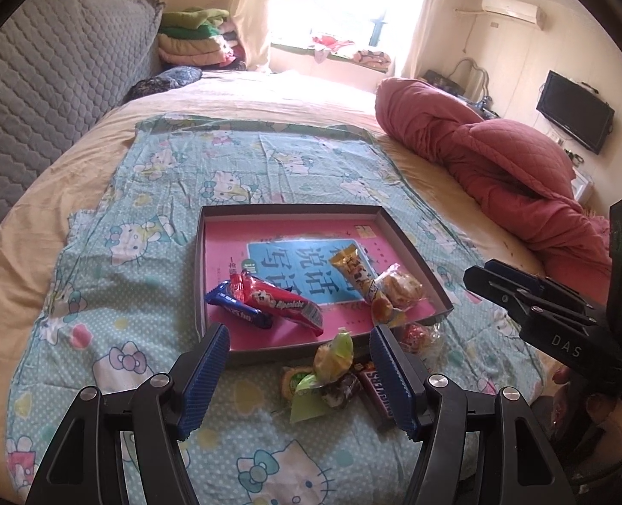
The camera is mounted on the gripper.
depth gap point (397,74) vs point (465,253) = 196.4 cm
distance camera to point (110,181) = 37.6 cm
point (321,141) distance from point (110,181) = 53.5 cm
est. distance point (505,316) to point (265,121) = 71.8 cm
farther target (point (215,212), point (265,121)) = point (265,121)
Distance (point (465,253), point (397,74)) = 292.3 cm
depth at point (505,316) = 35.9 cm
